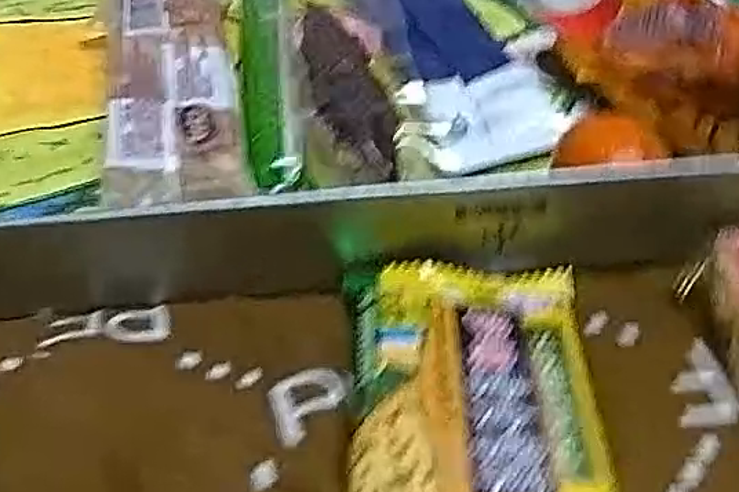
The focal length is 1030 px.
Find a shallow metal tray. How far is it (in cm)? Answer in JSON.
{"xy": [633, 215], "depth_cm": 25.4}
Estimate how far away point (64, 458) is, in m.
0.21
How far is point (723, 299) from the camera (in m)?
0.23
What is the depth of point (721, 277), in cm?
23.0
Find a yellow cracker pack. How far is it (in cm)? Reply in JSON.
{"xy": [480, 483], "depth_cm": 18.4}
